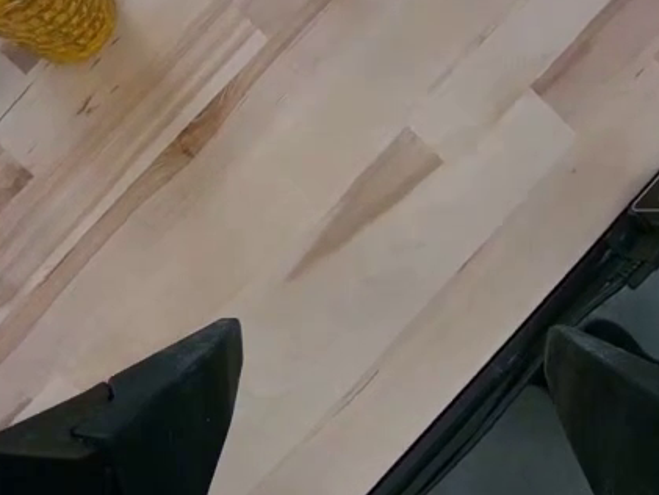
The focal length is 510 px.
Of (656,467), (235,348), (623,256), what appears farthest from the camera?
(623,256)

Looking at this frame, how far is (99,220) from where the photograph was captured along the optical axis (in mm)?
303

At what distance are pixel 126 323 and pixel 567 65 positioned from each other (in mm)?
308

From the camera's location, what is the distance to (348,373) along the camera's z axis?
303 millimetres

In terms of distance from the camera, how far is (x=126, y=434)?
6.4cm

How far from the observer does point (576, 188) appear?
30.5 centimetres

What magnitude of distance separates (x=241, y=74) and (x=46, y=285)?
16.8 centimetres

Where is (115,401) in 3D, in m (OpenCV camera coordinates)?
(-0.029, 0.021, 0.069)

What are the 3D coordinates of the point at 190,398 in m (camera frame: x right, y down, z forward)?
(-0.022, 0.024, 0.082)

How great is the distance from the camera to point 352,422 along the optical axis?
30.3 cm

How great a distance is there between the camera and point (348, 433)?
0.993 ft

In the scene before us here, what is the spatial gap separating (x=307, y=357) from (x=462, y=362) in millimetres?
94

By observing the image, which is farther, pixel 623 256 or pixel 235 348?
pixel 623 256

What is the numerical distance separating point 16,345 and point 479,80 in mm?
316

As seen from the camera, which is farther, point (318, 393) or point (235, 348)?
point (318, 393)

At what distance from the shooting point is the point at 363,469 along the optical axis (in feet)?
0.993

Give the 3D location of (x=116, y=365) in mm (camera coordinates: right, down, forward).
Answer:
(-125, 70, 302)

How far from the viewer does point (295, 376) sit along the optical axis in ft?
0.993

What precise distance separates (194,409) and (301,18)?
10.78 inches

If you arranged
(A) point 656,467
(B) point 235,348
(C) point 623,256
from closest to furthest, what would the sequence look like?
(A) point 656,467
(B) point 235,348
(C) point 623,256

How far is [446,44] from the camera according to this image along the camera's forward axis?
30.5 cm

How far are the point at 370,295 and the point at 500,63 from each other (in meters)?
0.161
